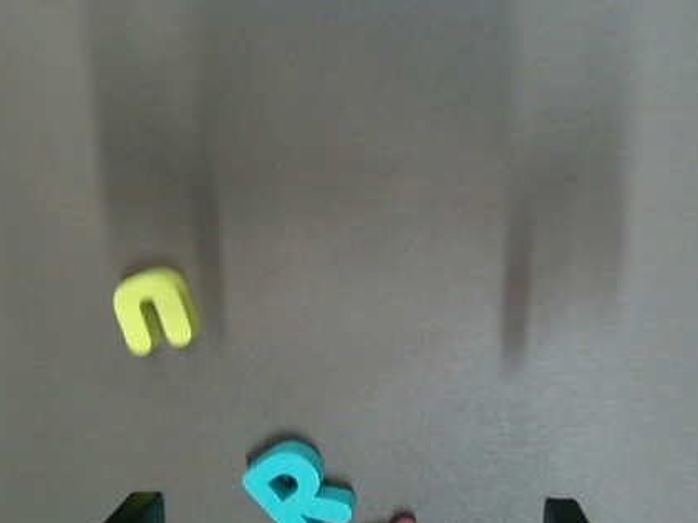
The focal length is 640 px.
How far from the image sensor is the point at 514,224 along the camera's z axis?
0.618 ft

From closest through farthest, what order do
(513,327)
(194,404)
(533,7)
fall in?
(533,7) < (513,327) < (194,404)

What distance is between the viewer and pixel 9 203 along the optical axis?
0.219m

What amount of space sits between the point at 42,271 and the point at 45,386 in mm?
42

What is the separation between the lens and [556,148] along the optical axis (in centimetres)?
18.1

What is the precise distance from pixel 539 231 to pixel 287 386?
0.313 ft

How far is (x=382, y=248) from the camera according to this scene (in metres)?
0.198

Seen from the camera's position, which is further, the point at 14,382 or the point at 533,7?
the point at 14,382

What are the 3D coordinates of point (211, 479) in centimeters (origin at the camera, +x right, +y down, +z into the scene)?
(-4.8, 7.7, 22.8)

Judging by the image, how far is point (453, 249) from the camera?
194mm

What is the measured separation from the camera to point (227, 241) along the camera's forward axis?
20.7 cm

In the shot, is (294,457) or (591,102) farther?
(294,457)

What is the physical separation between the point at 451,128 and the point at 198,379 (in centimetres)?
11.8

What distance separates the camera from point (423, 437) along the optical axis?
20.9 centimetres

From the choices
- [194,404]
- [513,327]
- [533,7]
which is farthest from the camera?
[194,404]

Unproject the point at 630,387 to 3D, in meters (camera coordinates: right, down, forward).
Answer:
(0.087, 0.039, 0.192)

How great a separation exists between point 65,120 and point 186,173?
1.65 inches

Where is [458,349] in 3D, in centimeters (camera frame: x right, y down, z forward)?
(3.5, 2.8, 20.0)

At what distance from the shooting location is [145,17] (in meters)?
0.197

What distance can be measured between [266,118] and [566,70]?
8.8 cm

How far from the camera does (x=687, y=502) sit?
0.196 meters

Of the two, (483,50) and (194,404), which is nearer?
(483,50)

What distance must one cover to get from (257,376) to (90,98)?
0.333 ft
